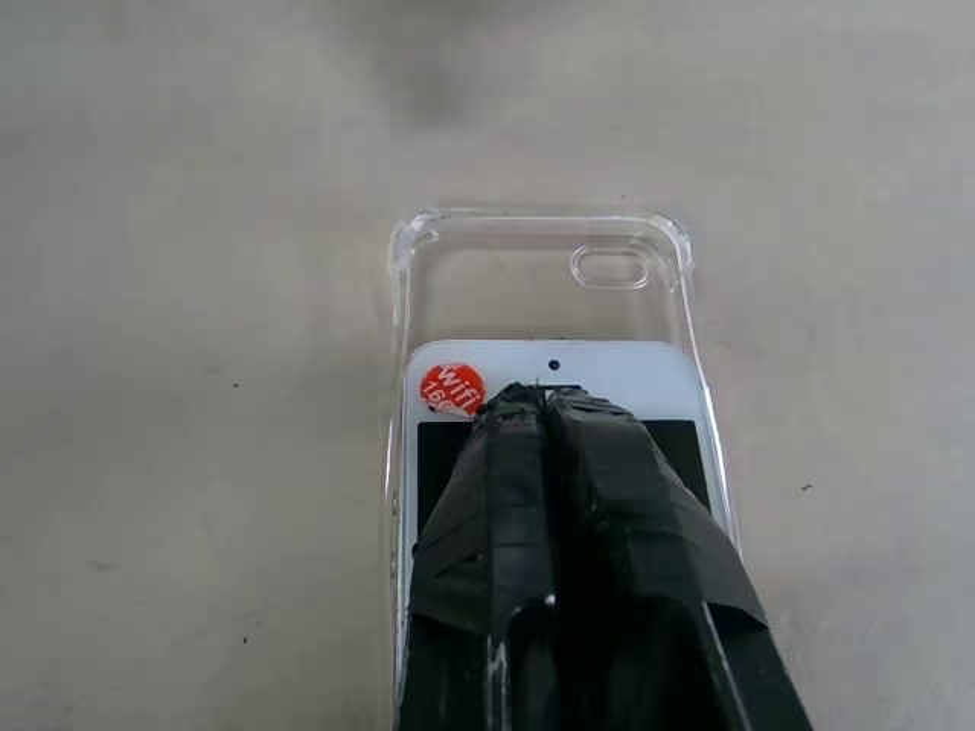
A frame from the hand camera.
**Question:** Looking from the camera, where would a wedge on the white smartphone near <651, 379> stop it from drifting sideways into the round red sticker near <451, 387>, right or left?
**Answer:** left

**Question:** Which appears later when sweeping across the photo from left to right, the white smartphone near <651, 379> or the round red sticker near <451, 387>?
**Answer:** the white smartphone

